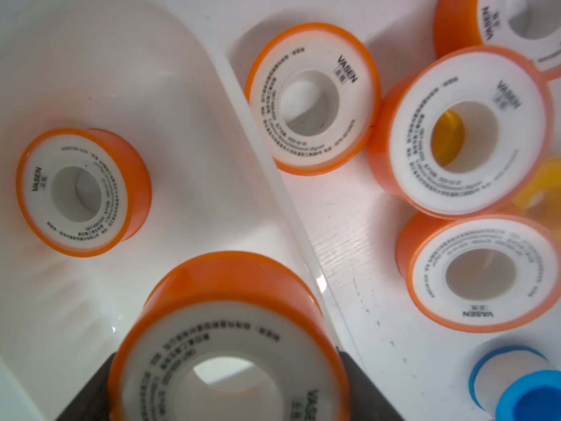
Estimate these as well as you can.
Q1. need distance pixel (x=251, y=0) to pixel (x=352, y=104)
[cm] A rough figure will do. Answer in JSON.
A1. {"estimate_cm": 8}

Q2. Tell me if pixel (x=353, y=200) is beyond 9 cm from the camera. Answer in JSON.
A2. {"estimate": true}

Q3. Estimate the distance that separates pixel (x=353, y=200) and pixel (x=438, y=147). [cm] A rough figure will do. Answer in JSON.
A3. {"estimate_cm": 5}

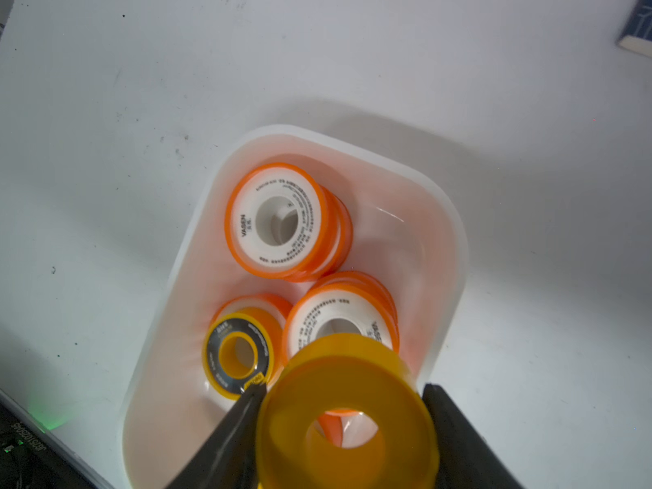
Q4. need distance pixel (x=118, y=225) to pixel (x=617, y=147)
[cm] A rough figure will do. Answer in JSON.
A4. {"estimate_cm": 41}

Q5. Tell me if pixel (x=617, y=147) is beyond 10 cm from the camera. Answer in JSON.
A5. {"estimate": true}

Q6. Estimate the distance that separates pixel (x=536, y=424) and pixel (x=272, y=317). [cm] A rough figure will do. Answer in JSON.
A6. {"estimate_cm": 19}

